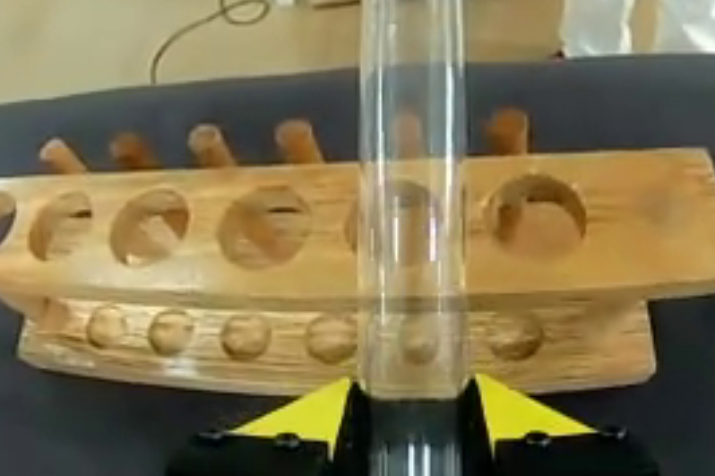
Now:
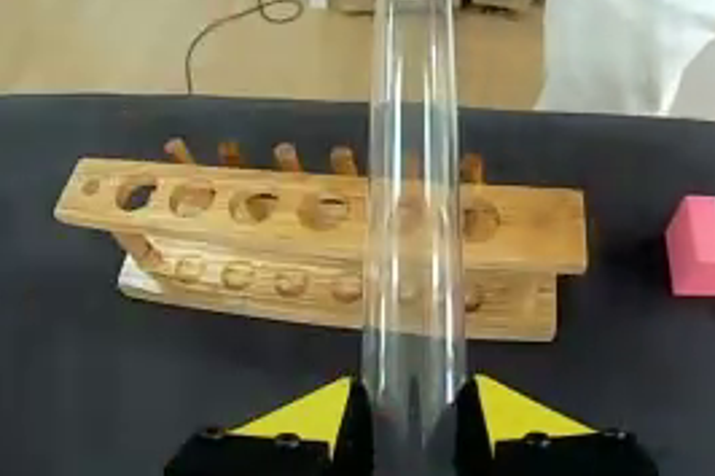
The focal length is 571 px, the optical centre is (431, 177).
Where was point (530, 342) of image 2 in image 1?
[619, 387]
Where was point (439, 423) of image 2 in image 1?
moved
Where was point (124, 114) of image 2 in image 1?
[35, 125]
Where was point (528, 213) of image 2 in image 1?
[630, 197]
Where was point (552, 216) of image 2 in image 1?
[671, 196]
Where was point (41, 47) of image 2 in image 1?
[4, 80]
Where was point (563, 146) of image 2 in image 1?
[611, 100]
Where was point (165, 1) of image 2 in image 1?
[126, 17]
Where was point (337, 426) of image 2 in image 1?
on the gripper
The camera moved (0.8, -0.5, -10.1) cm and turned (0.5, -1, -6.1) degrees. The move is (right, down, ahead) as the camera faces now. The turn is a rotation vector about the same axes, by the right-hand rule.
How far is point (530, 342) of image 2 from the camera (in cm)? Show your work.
Same point in image 1: (619, 387)
Lens distortion: too large to triangulate
Depth by eye ≈ 27.8 cm
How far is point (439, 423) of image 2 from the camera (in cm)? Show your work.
Same point in image 1: it moved, so can't triangulate
Depth by eye ≈ 10.3 cm
